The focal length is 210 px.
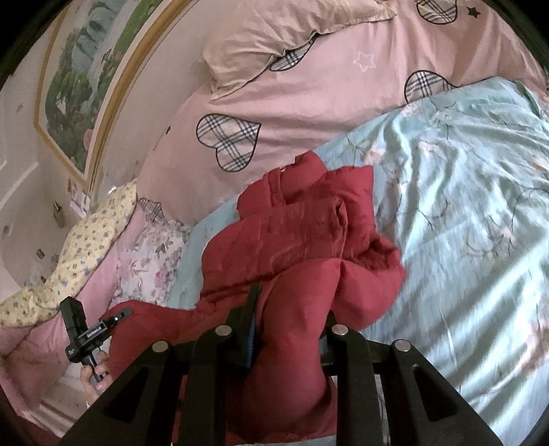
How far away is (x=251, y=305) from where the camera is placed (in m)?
0.10

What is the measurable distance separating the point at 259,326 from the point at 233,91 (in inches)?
22.90

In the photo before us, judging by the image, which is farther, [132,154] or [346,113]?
[132,154]

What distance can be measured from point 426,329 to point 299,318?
19.2 cm

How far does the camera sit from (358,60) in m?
0.35

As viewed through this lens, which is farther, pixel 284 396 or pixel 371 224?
pixel 371 224

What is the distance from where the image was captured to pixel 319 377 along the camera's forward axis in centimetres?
6.5

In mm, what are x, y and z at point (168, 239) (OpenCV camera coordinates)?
(-466, 27, 820)

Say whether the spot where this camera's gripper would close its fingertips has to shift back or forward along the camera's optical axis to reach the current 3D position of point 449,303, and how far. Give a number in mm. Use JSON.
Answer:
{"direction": "forward", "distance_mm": 42}

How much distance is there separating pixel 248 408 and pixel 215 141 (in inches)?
24.67

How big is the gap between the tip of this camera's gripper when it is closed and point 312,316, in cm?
4.8

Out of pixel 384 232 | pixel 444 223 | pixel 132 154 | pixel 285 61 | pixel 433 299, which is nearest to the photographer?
pixel 433 299

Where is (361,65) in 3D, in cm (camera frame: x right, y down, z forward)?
(20.2, -40.8, 36.1)

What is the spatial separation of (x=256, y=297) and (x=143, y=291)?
800 millimetres

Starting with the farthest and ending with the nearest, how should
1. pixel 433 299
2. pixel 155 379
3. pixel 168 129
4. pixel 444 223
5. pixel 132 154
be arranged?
pixel 132 154 > pixel 168 129 > pixel 444 223 > pixel 433 299 > pixel 155 379

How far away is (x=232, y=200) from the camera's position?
0.70 metres

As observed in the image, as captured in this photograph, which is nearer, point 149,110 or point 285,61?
point 285,61

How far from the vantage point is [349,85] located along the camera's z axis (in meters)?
0.40

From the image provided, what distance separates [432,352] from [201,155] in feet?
2.31

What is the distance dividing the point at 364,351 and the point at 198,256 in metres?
0.71

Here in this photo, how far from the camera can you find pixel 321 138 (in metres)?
0.52

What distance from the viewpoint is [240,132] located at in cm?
53.3

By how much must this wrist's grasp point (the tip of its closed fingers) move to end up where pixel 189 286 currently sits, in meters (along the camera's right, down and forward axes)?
(-0.295, 0.140, 0.515)

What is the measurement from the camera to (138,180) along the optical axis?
78.9 cm

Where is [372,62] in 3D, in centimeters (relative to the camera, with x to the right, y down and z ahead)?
(22.9, -41.5, 34.8)

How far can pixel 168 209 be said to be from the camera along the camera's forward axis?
0.81 meters

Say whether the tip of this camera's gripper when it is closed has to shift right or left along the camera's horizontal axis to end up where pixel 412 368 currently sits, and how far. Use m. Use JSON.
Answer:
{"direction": "right", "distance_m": 0.048}
